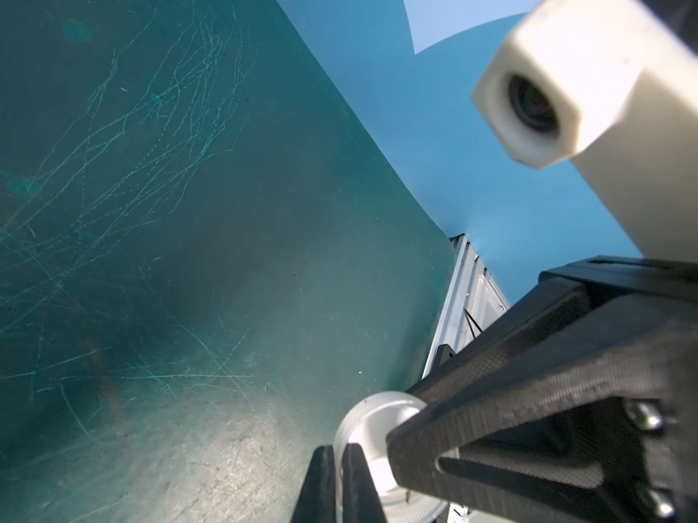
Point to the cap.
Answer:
[375,421]

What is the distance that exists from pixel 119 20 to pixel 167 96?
56 millimetres

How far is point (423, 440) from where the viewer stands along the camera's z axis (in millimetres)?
79

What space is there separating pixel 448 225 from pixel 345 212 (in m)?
0.216

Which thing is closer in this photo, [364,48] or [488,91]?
[488,91]

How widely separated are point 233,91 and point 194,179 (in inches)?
3.90

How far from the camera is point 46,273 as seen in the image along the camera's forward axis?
5.97 inches

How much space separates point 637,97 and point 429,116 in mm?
341

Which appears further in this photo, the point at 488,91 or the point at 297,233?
the point at 297,233

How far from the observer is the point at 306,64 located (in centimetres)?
35.3

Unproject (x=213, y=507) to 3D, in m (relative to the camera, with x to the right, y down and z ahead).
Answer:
(-0.082, 0.139, 0.165)

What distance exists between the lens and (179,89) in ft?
0.777

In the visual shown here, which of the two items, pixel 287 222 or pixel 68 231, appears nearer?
pixel 68 231

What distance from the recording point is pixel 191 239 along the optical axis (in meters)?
0.206

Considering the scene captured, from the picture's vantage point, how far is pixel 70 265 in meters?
0.159

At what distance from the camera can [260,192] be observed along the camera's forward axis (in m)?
0.257

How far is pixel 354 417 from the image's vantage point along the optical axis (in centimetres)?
9.6

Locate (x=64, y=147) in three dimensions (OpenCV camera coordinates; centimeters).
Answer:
(-16.9, -6.3, 17.6)
